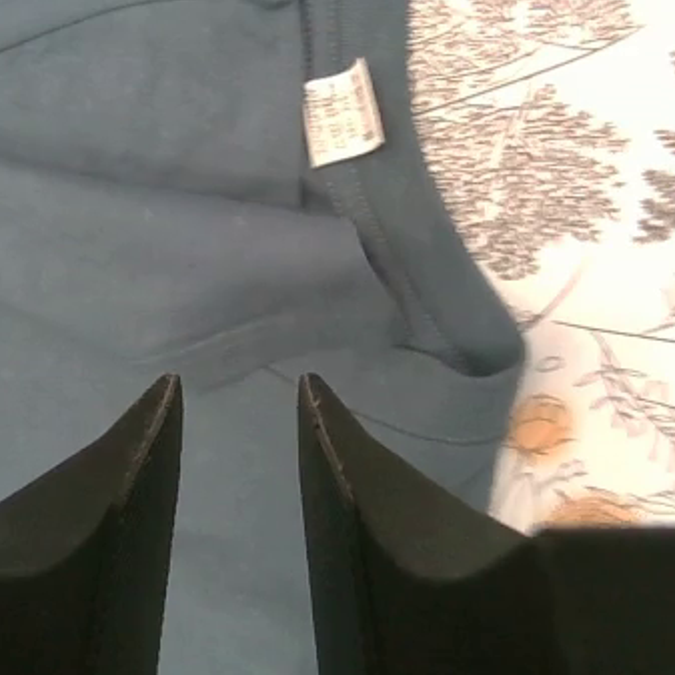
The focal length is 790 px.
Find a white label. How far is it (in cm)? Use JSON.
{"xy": [339, 111], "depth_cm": 24.0}
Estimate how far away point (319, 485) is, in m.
0.10
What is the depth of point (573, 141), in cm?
22.7
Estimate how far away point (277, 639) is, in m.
0.29
